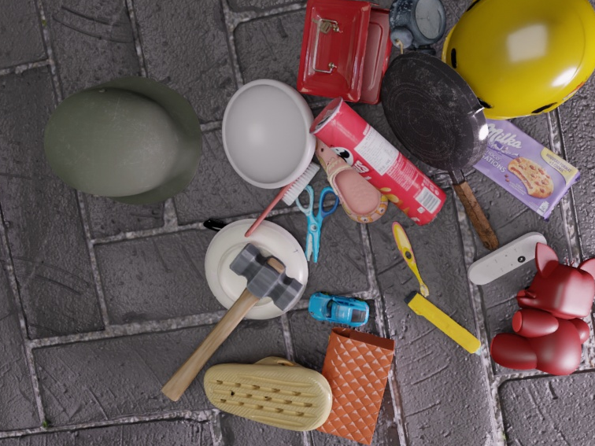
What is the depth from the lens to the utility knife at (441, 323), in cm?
119.8
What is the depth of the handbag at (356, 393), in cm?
121.0
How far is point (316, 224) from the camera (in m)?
1.214
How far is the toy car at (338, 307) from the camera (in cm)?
121.9
